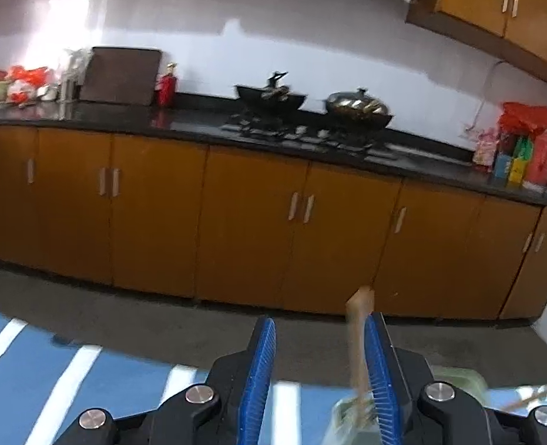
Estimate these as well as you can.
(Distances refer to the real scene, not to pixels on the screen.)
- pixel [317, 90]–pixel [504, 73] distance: 1.16 metres
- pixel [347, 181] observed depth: 1.36 metres
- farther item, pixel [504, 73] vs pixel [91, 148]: Pixel [504, 73]
